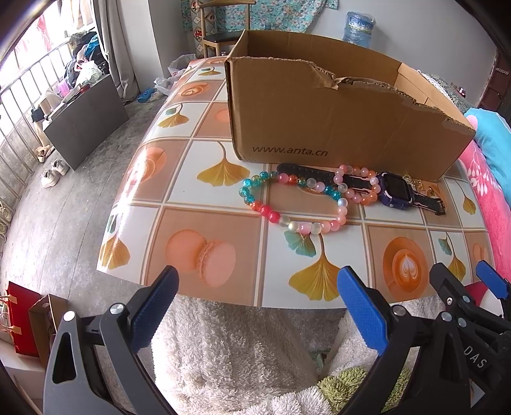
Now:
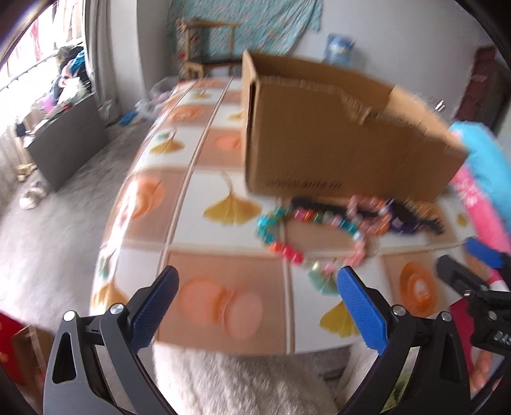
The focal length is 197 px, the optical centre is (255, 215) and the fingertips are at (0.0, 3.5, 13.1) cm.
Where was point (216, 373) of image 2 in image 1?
[196, 323]
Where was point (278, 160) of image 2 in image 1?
[259, 128]
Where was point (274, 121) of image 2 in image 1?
[248, 93]
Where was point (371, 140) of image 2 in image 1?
[351, 107]
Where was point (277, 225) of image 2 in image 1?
[261, 187]
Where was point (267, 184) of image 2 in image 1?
[253, 150]
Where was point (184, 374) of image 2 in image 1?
[170, 322]
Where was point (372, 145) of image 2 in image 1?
[353, 113]
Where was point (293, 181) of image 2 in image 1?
[277, 148]
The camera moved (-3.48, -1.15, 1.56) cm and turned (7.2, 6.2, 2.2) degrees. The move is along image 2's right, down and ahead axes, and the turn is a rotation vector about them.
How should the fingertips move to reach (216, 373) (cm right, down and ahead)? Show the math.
Same point in image 1: (196, 323)
Lens distortion: large, but it mostly cancels out here
With the camera's turn undone = (196, 323) rotated by (-7.2, -6.2, -2.2) degrees = (171, 366)
Parallax in x = 171 - 216 = -45 px
Pixels from centre = 171 - 255 = -84 px
Depth = (focal length · move right - pixels from centre · move ahead) / parallax = (197 · (-3.48) - (-84) · 1.56) / (-45) = (-685.56 - (-131.04)) / (-45) = -554.52 / (-45) = 12.3 cm
Right of the camera ≈ -3.3 cm
Down from the camera ≈ 13.4 cm
From the fingertips = (right, down, depth) - fingertips = (-3.3, 13.4, 12.3) - (0.0, 3.5, 13.1) = (-3.3, 9.9, -0.8) cm
Would closing now pinch that exact spot? no
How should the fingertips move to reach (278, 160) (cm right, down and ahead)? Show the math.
Same point in image 1: (259, 128)
Lens distortion: small
With the camera's turn undone = (259, 128) rotated by (-7.2, -6.2, -2.2) degrees = (235, 156)
Parallax in x = 235 - 278 = -43 px
Pixels from centre = 235 - 255 = -20 px
Depth = (focal length · move right - pixels from centre · move ahead) / parallax = (197 · (-3.48) - (-20) · 1.56) / (-43) = (-685.56 - (-31.2)) / (-43) = -654.36 / (-43) = 15.2 cm
Right of the camera ≈ 1.9 cm
Down from the camera ≈ -4.4 cm
From the fingertips = (right, down, depth) - fingertips = (1.9, -4.4, 15.2) - (0.0, 3.5, 13.1) = (1.9, -7.9, 2.1) cm
Would closing now pinch that exact spot? no
